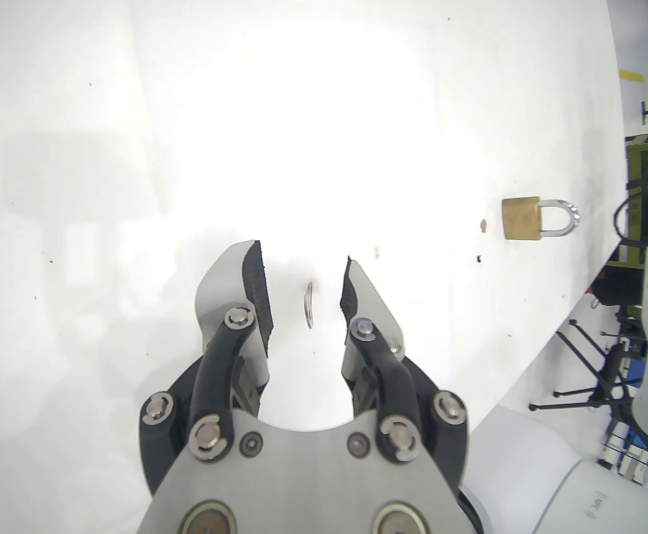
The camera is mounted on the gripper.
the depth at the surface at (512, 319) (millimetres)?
Its depth is about 321 mm.
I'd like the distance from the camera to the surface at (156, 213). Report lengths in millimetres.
It's about 119 mm away.
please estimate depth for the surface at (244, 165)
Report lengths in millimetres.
137 mm, roughly.
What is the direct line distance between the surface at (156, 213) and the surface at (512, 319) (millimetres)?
Around 390 mm, point to point.
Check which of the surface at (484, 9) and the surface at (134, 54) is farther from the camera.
That's the surface at (484, 9).
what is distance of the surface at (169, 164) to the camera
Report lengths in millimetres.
Roughly 119 mm.
